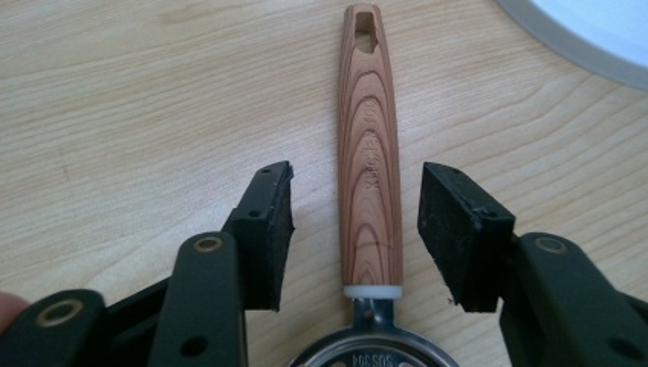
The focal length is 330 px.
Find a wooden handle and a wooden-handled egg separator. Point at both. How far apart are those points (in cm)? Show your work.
Wooden handle: pixel (367, 149), depth ≈ 12.2 cm
Wooden-handled egg separator: pixel (370, 344), depth ≈ 7.9 cm
Difference in the image plane ≈ 5.2 cm
Depth difference = 12.2 - 7.9 = 4.3 cm
Straight-line distance = √(difference in the image plane² + depth difference²) = √(5.2² + 4.3²) = 6.7 cm
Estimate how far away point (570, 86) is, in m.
0.150
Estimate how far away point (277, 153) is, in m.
0.140
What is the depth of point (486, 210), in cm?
7.2
